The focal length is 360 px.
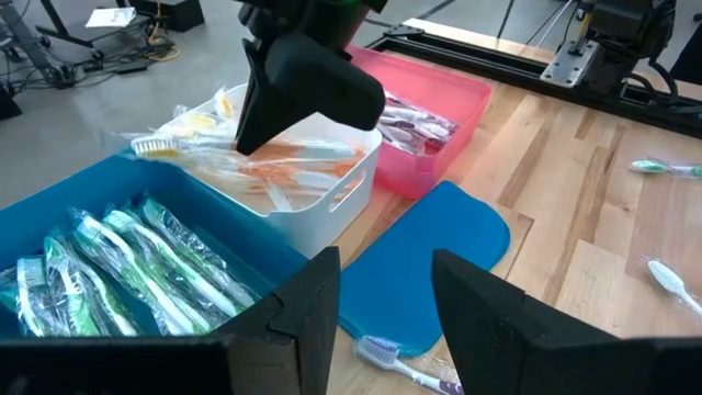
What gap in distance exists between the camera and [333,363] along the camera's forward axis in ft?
0.886

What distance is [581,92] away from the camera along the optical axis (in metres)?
0.533

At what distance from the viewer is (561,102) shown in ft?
1.769

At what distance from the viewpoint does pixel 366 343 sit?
0.875 ft

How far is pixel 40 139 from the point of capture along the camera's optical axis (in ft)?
6.231

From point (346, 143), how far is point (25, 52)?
2871 mm

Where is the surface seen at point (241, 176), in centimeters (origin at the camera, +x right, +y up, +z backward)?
(-10.8, 2.4, -34.1)

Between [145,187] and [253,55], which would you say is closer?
[253,55]

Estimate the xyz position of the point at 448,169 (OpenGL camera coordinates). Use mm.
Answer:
(113, 38, -430)

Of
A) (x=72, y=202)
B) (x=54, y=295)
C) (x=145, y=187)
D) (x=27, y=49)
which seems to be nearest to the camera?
(x=54, y=295)

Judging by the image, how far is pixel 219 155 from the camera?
0.337 metres

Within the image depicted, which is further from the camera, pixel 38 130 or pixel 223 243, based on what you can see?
pixel 38 130

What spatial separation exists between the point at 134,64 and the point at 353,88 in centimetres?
293.9

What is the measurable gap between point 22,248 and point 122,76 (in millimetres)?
2627

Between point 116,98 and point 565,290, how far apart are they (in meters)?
2.631

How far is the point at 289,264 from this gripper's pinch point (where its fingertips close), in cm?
18.2

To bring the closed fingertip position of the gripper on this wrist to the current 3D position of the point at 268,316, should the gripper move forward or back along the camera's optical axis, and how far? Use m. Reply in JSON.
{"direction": "back", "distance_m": 0.044}

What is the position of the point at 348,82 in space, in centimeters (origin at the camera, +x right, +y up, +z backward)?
(-0.3, 5.9, -17.9)

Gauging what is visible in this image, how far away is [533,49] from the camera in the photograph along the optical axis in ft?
2.162

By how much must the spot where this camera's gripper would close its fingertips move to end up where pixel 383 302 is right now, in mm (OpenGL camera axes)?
(15, -68, -195)

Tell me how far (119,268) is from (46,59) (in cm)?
283.7

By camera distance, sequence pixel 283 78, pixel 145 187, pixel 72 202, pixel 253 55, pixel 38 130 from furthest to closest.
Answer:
pixel 38 130 → pixel 145 187 → pixel 72 202 → pixel 253 55 → pixel 283 78

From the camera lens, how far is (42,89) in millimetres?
2283

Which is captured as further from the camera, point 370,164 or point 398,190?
point 398,190

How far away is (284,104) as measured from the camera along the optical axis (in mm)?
252

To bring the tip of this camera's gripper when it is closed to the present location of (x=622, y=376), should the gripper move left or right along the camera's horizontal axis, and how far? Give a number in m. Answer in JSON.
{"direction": "right", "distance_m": 0.021}

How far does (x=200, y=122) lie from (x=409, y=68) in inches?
11.99
